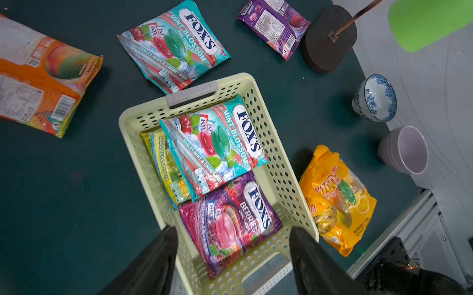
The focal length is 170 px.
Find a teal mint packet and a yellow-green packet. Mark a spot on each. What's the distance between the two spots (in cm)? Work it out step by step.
Teal mint packet: at (217, 145), depth ≈ 27.5 cm
Yellow-green packet: at (164, 163), depth ≈ 26.7 cm
Gap in the image plane ≈ 8.9 cm
Depth gap = 27.5 - 26.7 = 0.8 cm
Total distance = sqrt(gap in the image plane^2 + depth gap^2) = sqrt(8.9^2 + 0.8^2) = 8.9 cm
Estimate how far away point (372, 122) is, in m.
0.46
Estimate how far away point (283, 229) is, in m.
0.32
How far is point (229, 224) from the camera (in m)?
0.28
